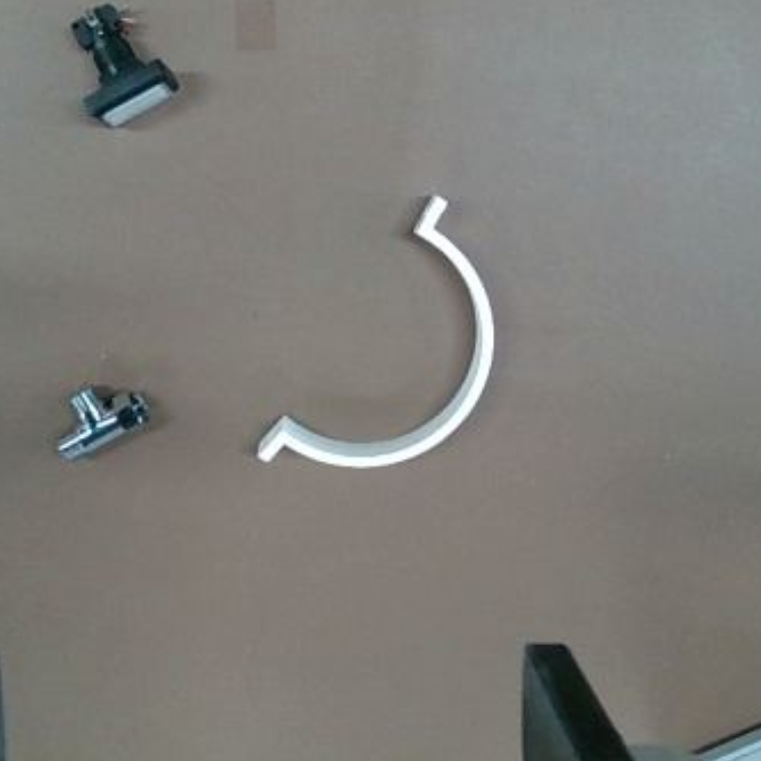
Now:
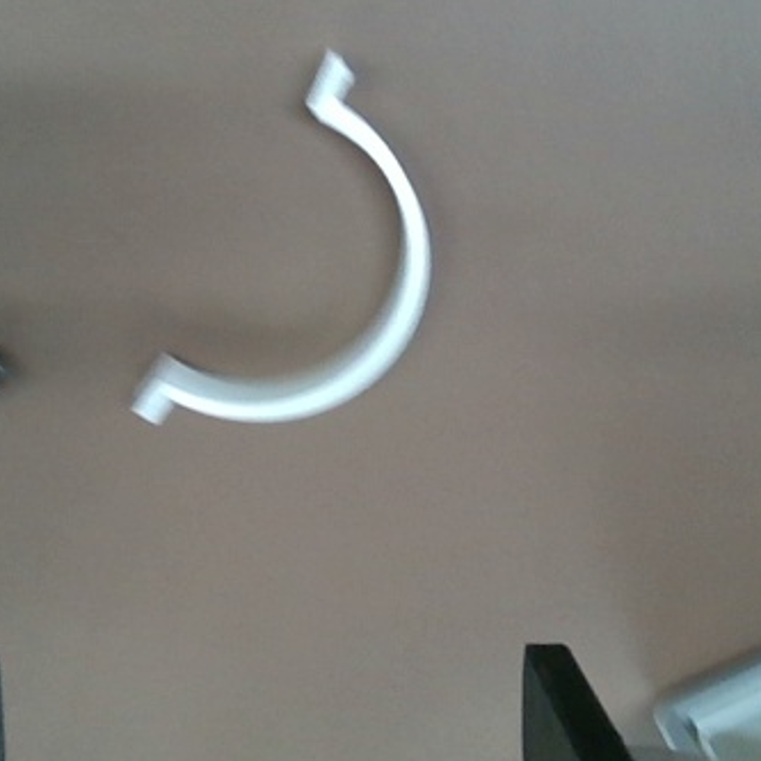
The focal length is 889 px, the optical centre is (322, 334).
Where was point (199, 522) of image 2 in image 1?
[290, 557]
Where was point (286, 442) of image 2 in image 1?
[368, 493]
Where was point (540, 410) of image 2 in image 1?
[574, 483]
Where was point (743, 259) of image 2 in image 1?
[738, 372]
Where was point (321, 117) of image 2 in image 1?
[422, 237]
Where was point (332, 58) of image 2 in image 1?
[435, 197]
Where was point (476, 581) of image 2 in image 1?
[515, 632]
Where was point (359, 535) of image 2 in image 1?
[420, 581]
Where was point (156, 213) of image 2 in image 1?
[289, 300]
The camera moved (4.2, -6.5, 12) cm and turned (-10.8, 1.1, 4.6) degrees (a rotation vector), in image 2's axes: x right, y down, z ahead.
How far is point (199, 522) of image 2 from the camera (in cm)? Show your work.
Same point in image 1: (290, 557)
Lens distortion: small
Corrected for the turn = (290, 557) rotated by (10.8, -1.1, -4.6) degrees = (285, 388)
Shift in y = 388 − 522 = -134 px
Pixels from centre = 388 − 334 = 54 px
Depth = (focal length × move down − pixels from centre × move ahead) / shift = (889 × (-6.5) − 54 × 12) / (-134) = (-5778.5 − 648) / (-134) = -6426.5 / (-134) = 48.0 cm
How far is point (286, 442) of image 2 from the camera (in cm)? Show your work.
Same point in image 1: (368, 493)
Lens distortion: small
Corrected for the turn = (368, 493) rotated by (10.8, -1.1, -4.6) degrees = (356, 320)
Shift in y = 320 − 442 = -122 px
Pixels from centre = 320 − 334 = -14 px
Depth = (focal length × move down − pixels from centre × move ahead) / shift = (889 × (-6.5) − (-14) × 12) / (-122) = (-5778.5 − (-168)) / (-122) = -5610.5 / (-122) = 46.0 cm
